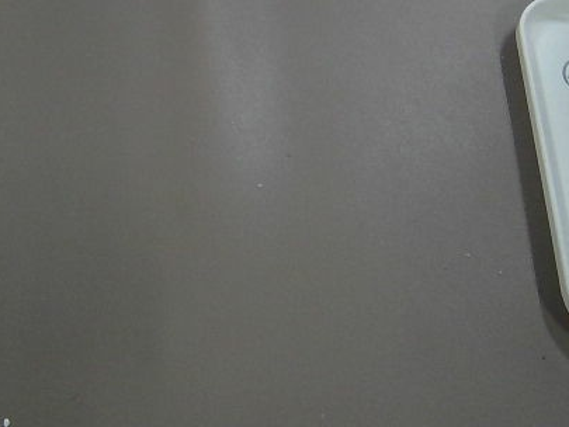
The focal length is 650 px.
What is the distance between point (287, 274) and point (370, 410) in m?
0.072

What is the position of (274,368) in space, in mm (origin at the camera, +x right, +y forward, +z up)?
(-5, 299, -70)

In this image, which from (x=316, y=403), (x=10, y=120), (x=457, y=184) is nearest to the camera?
(x=316, y=403)

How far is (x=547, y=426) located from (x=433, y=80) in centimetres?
19.0

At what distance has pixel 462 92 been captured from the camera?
37.9 cm

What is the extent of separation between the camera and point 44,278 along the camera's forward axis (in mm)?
299

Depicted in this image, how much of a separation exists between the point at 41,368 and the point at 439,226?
203mm

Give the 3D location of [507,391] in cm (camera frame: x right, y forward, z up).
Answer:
(10.2, 31.1, -8.1)

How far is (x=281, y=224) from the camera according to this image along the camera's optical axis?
1.076 feet

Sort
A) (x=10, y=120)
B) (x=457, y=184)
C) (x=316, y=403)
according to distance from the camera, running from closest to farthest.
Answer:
(x=316, y=403) → (x=10, y=120) → (x=457, y=184)

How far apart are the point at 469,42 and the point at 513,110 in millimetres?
50

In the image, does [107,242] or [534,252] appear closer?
[107,242]

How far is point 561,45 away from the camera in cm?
40.1

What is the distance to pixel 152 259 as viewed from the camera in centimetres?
31.1

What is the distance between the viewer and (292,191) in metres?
0.336

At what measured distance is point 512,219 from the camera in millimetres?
349

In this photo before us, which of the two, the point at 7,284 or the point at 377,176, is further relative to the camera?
the point at 377,176

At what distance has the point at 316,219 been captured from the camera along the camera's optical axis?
0.332 meters

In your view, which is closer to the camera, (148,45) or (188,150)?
(188,150)

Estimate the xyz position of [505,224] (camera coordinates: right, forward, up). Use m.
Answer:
(0.114, 0.347, -0.005)

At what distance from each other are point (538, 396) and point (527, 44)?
0.206 metres

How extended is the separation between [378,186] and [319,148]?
37 millimetres

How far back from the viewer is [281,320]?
0.308m
